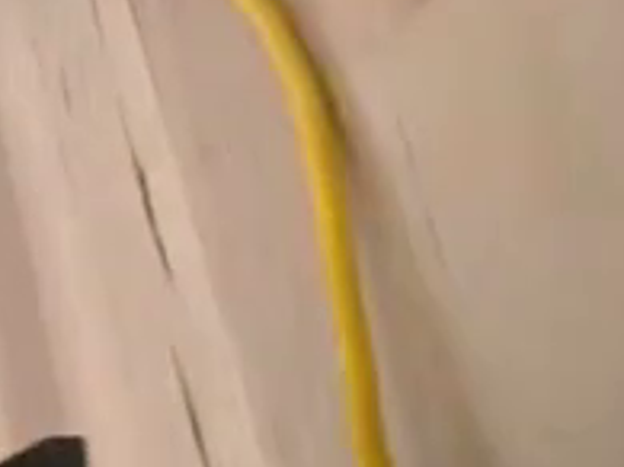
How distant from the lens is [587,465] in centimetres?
11.9

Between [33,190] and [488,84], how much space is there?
12.6cm

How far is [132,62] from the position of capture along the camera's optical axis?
19.4 centimetres

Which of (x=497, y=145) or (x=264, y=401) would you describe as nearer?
(x=497, y=145)

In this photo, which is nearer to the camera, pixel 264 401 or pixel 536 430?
pixel 536 430

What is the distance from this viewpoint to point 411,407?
14.0 centimetres

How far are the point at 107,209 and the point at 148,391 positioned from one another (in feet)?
0.121

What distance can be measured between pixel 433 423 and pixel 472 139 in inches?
1.49

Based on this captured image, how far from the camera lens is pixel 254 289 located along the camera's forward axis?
16.7cm

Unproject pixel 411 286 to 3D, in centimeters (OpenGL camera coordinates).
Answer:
(1.3, -0.7, -14.1)

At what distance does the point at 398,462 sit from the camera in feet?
0.467

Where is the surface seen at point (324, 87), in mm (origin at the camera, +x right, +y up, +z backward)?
(2, 21, -154)

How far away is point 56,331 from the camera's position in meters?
0.218

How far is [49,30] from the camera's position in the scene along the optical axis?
0.219 metres

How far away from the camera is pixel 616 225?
0.117 m
